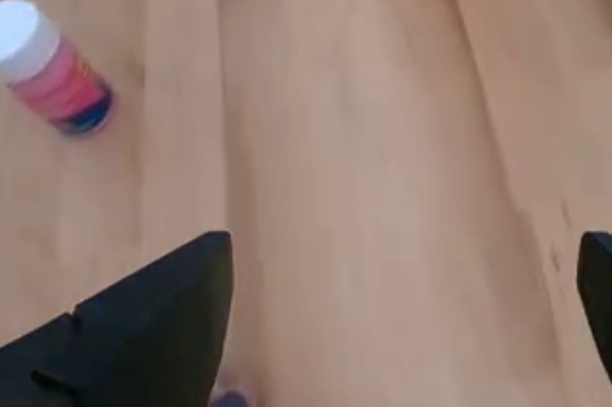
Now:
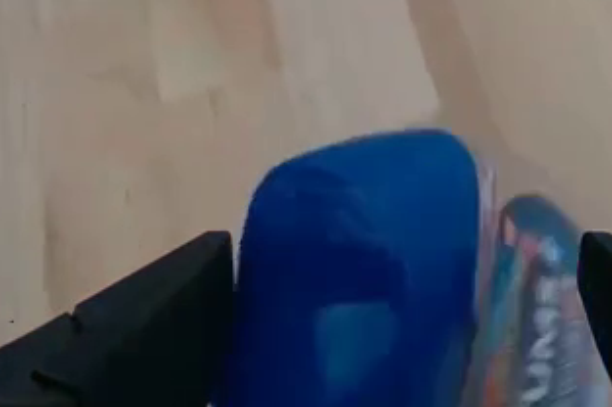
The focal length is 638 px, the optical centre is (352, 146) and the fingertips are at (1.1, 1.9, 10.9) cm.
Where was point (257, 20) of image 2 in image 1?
[130, 205]
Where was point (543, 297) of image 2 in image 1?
out of view
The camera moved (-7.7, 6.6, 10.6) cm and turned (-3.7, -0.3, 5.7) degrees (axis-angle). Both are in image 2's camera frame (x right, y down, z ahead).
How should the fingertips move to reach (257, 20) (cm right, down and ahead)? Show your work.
Match in image 1: (130, 205)
Lens distortion: small
Without the rotation = (130, 205) rotated by (3.7, 0.3, -5.7) degrees = (140, 185)
Shift in y = 185 − 20 = 165 px
Pixels from centre = 185 − 146 = 39 px
Depth = (focal length × move down − pixels from centre × move ahead) ÷ shift = (638 × 6.6 − 39 × 10.6) ÷ 165 = (4210.8 − 413.4) ÷ 165 = 3797.4 ÷ 165 = 23.0 cm
Right of the camera = (x − centre x) × depth ÷ focal length = (257 − 352) × 23.0 ÷ 638 = -3.4 cm
Down from the camera = (y − centre y) × depth ÷ focal length = (20 − 146) × 23.0 ÷ 638 = -4.5 cm
Offset = (right, down, depth) − fingertips = (-3.4, -4.5, 23.0) − (1.1, 1.9, 10.9) = (-4.5, -6.4, 12.1) cm
If I closed now, would that point be between the fingertips? no
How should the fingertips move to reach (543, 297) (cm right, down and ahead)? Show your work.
Match in image 1: out of view, so can't triangulate
Depth by eye ≈ 13.0 cm
Right of the camera = (x − centre x) × depth ÷ focal length = (543 − 352) × 13.0 ÷ 638 = 3.9 cm
Down from the camera = (y − centre y) × depth ÷ focal length = (297 − 146) × 13.0 ÷ 638 = 3.1 cm
Offset = (right, down, depth) − fingertips = (3.9, 3.1, 13.0) − (1.1, 1.9, 10.9) = (2.8, 1.2, 2.1) cm
If I closed now, would that point be between the fingertips? no
